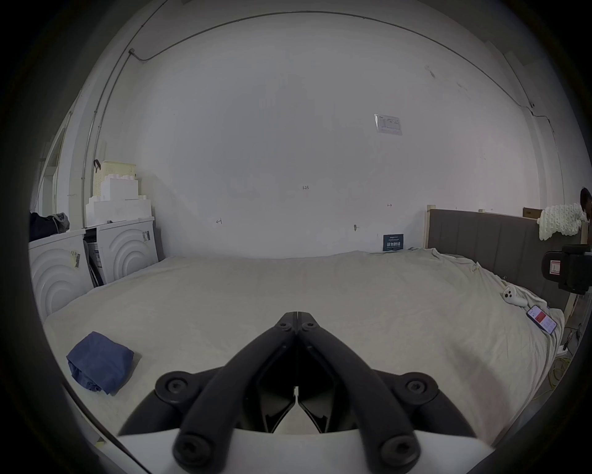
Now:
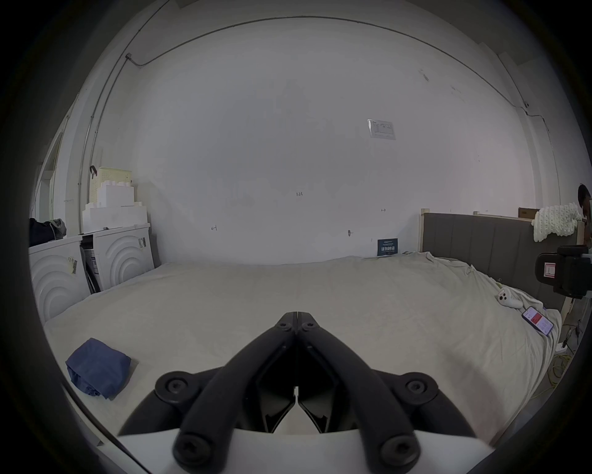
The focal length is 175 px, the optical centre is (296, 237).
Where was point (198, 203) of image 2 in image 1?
[203, 196]
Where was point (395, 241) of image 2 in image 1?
[401, 236]
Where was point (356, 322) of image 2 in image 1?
[364, 316]
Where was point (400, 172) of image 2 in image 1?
[406, 168]
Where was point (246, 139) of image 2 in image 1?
[252, 133]
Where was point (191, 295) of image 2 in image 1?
[196, 288]
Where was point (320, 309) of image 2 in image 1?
[328, 302]
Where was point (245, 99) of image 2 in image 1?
[251, 92]
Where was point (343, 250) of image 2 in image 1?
[349, 244]
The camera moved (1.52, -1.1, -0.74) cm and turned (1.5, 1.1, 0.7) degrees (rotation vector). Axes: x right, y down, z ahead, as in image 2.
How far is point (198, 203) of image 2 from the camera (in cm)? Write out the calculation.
Match in image 1: (203, 196)
Lens distortion: too large to triangulate
Estimated depth ≈ 117.8 cm
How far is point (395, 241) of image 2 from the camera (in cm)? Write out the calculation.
Match in image 1: (401, 236)
Lens distortion: too large to triangulate
Estimated depth ≈ 119.5 cm
